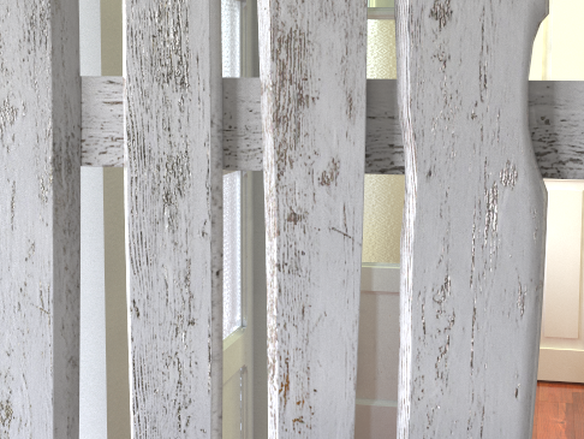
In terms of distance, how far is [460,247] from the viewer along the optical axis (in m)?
1.30

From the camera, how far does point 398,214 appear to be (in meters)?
3.69

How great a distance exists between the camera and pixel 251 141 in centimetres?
136

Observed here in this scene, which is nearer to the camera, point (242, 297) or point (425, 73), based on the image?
point (425, 73)

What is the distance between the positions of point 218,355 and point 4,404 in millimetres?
314

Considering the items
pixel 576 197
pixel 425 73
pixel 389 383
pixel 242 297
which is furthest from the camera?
pixel 576 197

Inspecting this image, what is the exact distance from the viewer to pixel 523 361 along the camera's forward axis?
1.30 meters

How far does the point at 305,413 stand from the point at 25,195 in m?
0.47

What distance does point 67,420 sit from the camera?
57.9 inches

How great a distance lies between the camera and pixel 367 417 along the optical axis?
3.80 meters

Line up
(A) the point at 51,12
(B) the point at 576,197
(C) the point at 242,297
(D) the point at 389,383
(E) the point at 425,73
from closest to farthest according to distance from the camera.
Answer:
1. (E) the point at 425,73
2. (A) the point at 51,12
3. (C) the point at 242,297
4. (D) the point at 389,383
5. (B) the point at 576,197

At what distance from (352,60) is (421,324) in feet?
1.11

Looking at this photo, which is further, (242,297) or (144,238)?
(242,297)

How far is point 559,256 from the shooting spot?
4.70 m

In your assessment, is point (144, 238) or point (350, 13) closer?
point (350, 13)

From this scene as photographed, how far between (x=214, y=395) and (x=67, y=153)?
372mm

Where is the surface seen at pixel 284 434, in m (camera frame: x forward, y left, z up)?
(1.39, 0.01, -0.28)

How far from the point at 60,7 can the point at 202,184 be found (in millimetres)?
296

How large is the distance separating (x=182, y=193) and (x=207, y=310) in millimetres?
156

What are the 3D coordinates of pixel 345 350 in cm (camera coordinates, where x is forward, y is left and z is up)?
(135, -7, -17)

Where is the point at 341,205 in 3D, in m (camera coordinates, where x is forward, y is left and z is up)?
(1.33, -0.06, 0.02)

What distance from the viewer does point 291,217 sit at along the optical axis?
1.35 metres

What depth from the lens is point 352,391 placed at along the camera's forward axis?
1.36 metres
